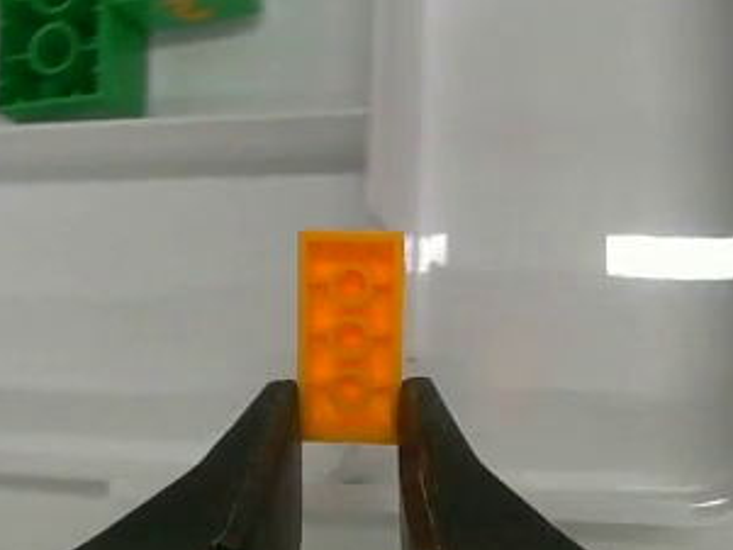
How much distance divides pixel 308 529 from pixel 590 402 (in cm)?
7.4

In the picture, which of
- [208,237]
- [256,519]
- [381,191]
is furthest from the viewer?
[208,237]

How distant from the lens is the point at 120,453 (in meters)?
0.243

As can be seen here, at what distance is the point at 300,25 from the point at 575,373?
11.1 cm

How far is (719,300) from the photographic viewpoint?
21.1cm

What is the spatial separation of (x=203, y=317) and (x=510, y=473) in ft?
0.278

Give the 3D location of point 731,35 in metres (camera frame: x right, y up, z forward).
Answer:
(0.084, 0.055, 0.218)

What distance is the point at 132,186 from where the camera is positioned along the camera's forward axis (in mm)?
253

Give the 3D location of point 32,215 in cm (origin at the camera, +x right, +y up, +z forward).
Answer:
(-9.0, 1.6, 26.0)

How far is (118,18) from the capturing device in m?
0.238

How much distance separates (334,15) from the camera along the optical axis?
245 millimetres

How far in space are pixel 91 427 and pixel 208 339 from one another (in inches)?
1.52

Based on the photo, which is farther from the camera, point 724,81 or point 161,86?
point 161,86

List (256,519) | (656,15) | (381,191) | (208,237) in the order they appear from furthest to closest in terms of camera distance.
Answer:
(208,237), (656,15), (381,191), (256,519)

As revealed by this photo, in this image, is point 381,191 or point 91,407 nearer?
point 381,191

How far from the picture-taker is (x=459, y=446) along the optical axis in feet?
0.369

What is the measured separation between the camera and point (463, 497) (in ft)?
0.313

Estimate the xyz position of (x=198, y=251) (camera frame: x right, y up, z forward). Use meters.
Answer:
(-0.042, 0.006, 0.245)

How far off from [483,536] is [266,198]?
0.544 feet

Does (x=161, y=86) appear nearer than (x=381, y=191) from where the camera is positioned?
No

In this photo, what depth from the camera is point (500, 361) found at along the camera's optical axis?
0.222 metres

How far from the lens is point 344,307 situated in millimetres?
142

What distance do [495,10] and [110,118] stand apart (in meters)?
0.099
